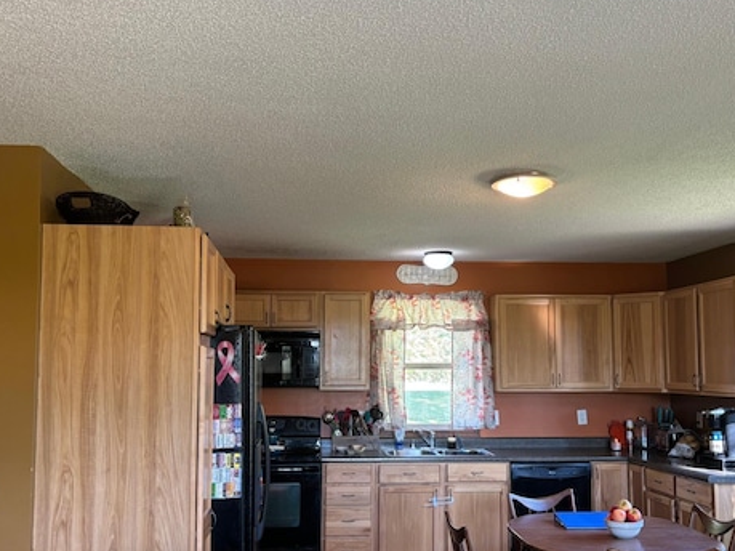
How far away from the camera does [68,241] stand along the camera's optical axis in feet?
9.28

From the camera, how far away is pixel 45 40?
2.02 meters

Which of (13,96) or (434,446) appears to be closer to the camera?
(13,96)

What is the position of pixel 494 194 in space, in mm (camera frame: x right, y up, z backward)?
(651, 413, -3627)

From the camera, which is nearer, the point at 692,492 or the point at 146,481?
the point at 146,481

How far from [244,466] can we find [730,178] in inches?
106

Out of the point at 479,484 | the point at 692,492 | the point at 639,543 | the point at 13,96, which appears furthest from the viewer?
the point at 479,484

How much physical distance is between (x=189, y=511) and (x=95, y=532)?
1.17ft

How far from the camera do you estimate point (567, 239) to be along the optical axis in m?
4.89

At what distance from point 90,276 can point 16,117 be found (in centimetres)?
63

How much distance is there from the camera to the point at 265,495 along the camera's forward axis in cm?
377

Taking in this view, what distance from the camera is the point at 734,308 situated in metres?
4.42

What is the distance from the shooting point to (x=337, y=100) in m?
2.42

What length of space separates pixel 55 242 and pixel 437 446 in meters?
3.71

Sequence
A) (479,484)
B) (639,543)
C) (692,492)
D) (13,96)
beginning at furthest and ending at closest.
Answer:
(479,484)
(692,492)
(639,543)
(13,96)

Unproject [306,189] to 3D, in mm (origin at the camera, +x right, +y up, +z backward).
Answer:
(-304, 429, -3587)

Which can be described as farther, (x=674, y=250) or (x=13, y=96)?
(x=674, y=250)

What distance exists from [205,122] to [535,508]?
9.25 feet

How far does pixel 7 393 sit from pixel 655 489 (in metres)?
4.00

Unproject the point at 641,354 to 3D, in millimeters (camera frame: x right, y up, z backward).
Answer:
(2155, -624, -5463)

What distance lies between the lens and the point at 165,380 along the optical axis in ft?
9.16

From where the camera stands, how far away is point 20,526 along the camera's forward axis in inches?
105

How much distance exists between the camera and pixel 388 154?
3.00 metres
